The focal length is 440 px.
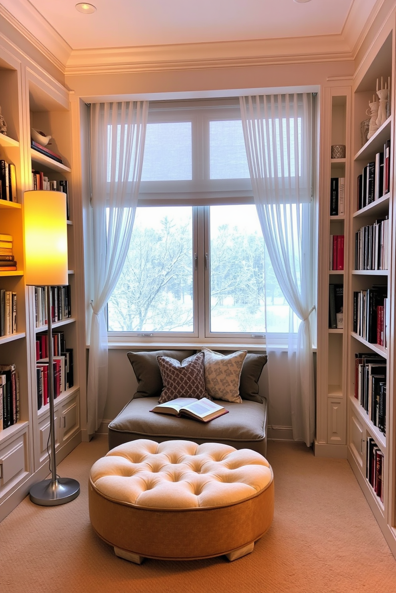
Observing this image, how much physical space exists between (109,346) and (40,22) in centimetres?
230

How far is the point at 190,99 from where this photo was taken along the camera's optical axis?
3.45 meters

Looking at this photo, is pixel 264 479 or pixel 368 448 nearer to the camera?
pixel 264 479

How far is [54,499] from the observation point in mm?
2568

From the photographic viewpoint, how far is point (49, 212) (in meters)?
2.45

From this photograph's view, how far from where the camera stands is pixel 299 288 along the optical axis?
3.30 metres

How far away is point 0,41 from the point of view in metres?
2.34

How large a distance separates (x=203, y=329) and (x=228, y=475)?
5.21 ft

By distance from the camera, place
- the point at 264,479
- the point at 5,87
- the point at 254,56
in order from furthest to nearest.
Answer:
1. the point at 254,56
2. the point at 5,87
3. the point at 264,479

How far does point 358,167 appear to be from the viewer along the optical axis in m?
2.98

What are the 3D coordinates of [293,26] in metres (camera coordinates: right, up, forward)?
(0.61, 1.73, 2.79)

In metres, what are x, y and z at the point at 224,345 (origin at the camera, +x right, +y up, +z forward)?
(0.21, -0.39, 3.50)

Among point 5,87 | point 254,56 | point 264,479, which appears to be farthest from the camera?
point 254,56

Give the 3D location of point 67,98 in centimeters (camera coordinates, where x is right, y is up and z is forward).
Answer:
(-96, 146, 322)

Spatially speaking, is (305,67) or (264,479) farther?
(305,67)

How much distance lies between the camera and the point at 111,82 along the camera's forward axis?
3.19 metres

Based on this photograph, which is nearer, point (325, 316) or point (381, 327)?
point (381, 327)

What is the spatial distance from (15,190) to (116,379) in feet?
5.68

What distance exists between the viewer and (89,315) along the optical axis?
350 centimetres

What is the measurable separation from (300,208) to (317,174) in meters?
0.27

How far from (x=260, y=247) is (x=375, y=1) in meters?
1.73

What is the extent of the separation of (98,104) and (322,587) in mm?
3393

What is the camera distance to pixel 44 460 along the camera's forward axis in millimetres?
2881
